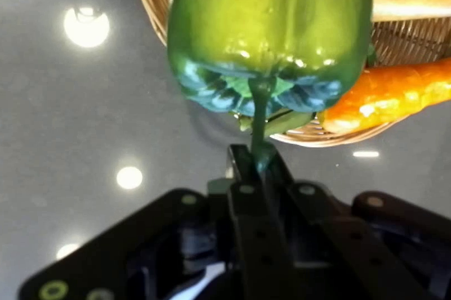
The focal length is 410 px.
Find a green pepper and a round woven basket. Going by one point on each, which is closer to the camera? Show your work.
Green pepper: at (271, 10), depth ~ 13.7 cm
Round woven basket: at (418, 40), depth ~ 28.7 cm
Comparison: 13.7 < 28.7
Answer: green pepper
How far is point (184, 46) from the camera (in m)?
0.151
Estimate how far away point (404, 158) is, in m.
0.381
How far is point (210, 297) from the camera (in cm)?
8.7
